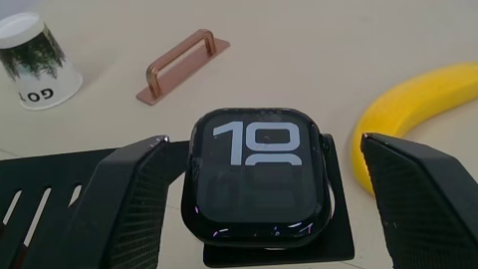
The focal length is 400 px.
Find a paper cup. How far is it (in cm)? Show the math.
Location: (34, 60)
Opposite edges: (13, 15), (58, 103)
Apparent size = √((58 - 13)² + (103 - 15)²) = 99 px
Physical size ≈ 11.3 cm
Distance from the camera = focal length · physical size / apparent size = 400 · 11.3 / 99 = 45.7 cm
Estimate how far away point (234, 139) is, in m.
0.106
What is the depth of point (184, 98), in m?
0.431
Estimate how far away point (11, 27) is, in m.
0.437
